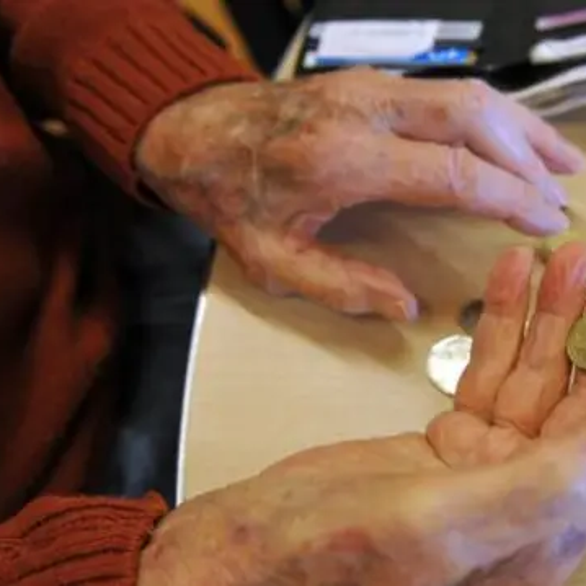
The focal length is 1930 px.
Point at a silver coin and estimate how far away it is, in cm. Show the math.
Position in the image: (449, 363)
Endpoints: (438, 389), (459, 335)
Apparent size = √((459 − 438)² + (389 − 335)²) = 58 px
Actual size ≈ 2.3 cm
Depth = focal length × actual size / apparent size = 1930 × 2.3 / 58 = 76.5 cm
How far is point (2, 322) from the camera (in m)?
0.80
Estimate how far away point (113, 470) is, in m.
0.84
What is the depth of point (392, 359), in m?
0.76
